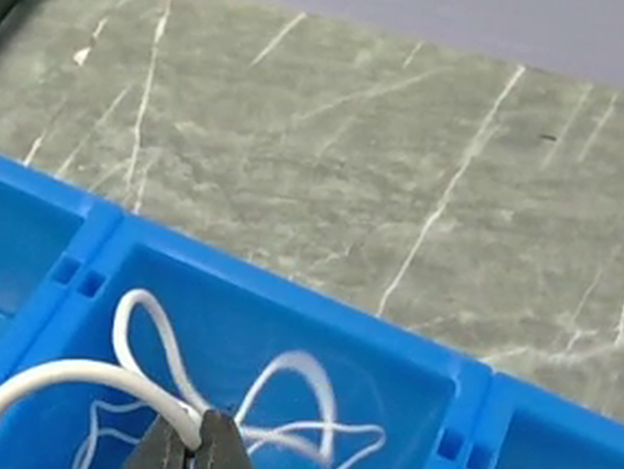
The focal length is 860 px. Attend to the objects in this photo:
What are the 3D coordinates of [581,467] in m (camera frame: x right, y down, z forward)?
(0.098, 0.086, 0.318)

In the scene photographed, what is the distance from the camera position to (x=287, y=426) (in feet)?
1.228

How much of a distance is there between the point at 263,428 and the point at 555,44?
34.1 centimetres

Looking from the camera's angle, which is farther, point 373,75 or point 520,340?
point 373,75

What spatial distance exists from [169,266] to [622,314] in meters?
0.274

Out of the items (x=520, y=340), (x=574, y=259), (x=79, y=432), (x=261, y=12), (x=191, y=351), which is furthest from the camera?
(x=261, y=12)

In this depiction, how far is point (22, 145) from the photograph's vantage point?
49.6 cm

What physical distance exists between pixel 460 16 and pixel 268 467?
33.4 cm

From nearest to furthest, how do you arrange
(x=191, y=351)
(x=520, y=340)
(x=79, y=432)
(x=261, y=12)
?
(x=79, y=432), (x=191, y=351), (x=520, y=340), (x=261, y=12)

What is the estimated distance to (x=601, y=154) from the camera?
56.0 centimetres

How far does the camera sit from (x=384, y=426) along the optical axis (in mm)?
349

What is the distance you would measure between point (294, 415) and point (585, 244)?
22.7cm

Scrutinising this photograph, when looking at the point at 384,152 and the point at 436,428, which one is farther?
the point at 384,152

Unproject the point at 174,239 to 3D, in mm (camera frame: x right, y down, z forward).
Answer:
(-54, 2, 333)

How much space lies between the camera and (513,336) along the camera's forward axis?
18.36 inches

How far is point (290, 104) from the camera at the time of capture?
548 mm

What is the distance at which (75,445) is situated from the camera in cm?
33.8

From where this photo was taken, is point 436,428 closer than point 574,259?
Yes

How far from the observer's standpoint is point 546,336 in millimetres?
470

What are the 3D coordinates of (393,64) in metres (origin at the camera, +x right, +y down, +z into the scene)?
(0.051, -0.109, 0.585)

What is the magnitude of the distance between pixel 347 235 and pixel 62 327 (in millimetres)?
221

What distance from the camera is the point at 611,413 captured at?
446 millimetres

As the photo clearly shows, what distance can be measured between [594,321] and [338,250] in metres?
0.144
